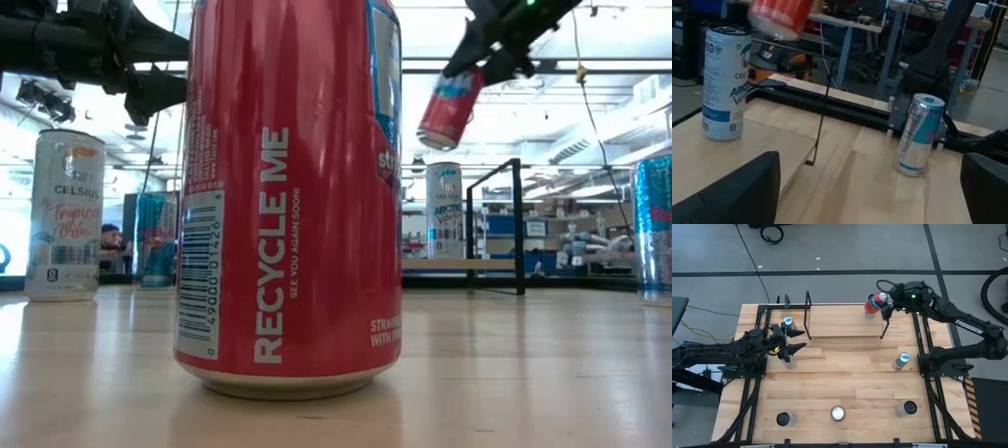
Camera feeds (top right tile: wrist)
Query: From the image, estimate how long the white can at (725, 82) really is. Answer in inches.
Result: 6.3in
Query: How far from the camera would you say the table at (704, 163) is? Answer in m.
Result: 0.429m
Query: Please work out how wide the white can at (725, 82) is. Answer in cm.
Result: 5.3cm
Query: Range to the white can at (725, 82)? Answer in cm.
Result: 45.6cm
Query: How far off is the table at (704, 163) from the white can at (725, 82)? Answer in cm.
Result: 10.8cm
